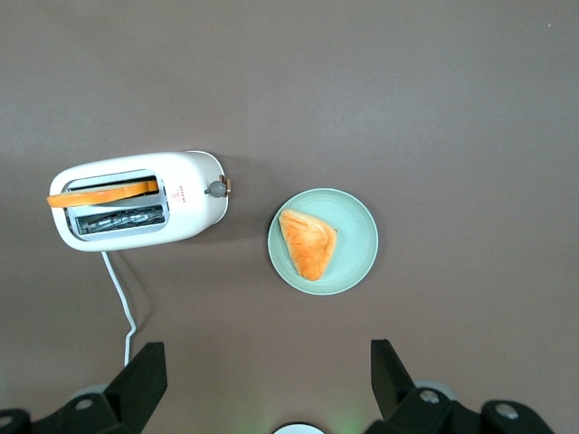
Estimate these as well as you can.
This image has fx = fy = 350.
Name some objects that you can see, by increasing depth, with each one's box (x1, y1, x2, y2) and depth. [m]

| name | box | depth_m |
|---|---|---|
| golden bread pastry | [47, 181, 158, 208] | 0.432 |
| white toaster | [48, 151, 231, 251] | 0.494 |
| orange bread slice | [279, 210, 337, 281] | 0.607 |
| light green plate | [268, 188, 378, 295] | 0.646 |

